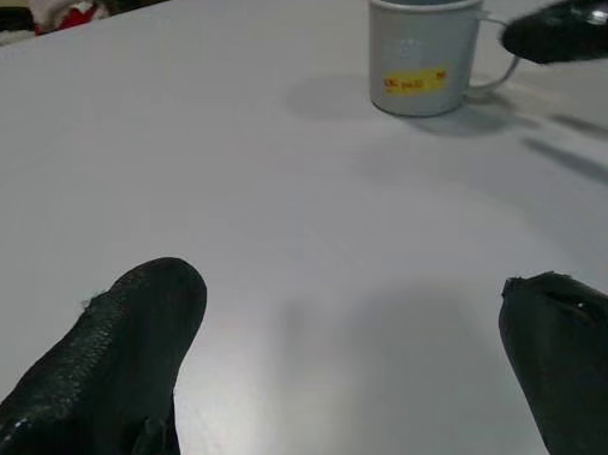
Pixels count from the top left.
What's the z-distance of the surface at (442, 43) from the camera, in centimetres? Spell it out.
Thirty-two centimetres

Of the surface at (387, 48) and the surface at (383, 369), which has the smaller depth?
The surface at (383, 369)

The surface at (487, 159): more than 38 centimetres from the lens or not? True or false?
False

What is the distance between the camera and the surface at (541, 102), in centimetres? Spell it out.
Thirty-five centimetres

